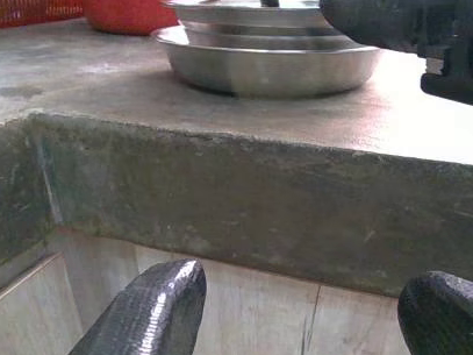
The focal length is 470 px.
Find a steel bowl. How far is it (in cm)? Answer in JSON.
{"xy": [266, 73], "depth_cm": 27.9}
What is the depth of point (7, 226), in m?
0.264
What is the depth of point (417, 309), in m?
0.097
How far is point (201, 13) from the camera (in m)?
0.267
